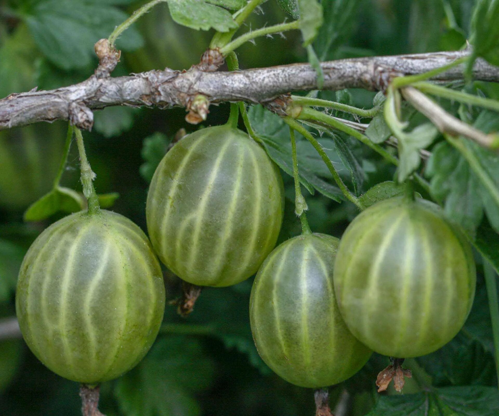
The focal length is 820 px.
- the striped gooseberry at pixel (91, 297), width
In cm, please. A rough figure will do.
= 2
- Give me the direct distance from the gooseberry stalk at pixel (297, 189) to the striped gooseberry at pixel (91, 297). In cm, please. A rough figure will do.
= 3
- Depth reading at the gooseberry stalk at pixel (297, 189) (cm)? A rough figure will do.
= 11
